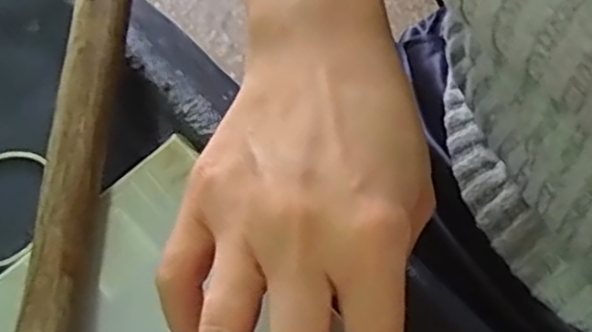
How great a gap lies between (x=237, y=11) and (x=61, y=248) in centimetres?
100.0

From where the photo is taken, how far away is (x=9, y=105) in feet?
1.069

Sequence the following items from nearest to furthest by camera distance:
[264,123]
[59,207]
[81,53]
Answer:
[264,123], [59,207], [81,53]

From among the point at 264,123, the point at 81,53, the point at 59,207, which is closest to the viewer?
the point at 264,123

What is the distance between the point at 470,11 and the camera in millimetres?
219

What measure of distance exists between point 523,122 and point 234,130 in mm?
118

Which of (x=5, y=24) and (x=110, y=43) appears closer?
(x=110, y=43)

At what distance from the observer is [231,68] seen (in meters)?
1.186

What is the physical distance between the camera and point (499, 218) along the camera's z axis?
0.342 m

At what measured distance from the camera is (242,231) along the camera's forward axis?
0.707ft

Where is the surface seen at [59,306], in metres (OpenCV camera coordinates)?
(-0.084, 0.050, 0.251)

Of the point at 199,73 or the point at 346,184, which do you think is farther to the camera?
the point at 199,73

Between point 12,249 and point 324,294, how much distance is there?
0.154 meters

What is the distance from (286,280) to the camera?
209 millimetres

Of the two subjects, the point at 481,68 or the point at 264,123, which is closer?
the point at 264,123

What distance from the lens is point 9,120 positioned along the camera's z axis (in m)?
0.322

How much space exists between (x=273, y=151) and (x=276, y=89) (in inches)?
0.96

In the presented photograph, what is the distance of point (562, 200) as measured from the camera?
0.276 metres

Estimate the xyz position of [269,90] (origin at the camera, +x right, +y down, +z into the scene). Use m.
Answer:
(-0.009, -0.025, 0.234)

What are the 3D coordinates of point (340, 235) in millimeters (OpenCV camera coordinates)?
(13, 20, 204)

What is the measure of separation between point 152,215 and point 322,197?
0.094 metres

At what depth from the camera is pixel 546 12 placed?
0.626 feet

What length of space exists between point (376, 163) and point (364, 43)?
0.046 metres
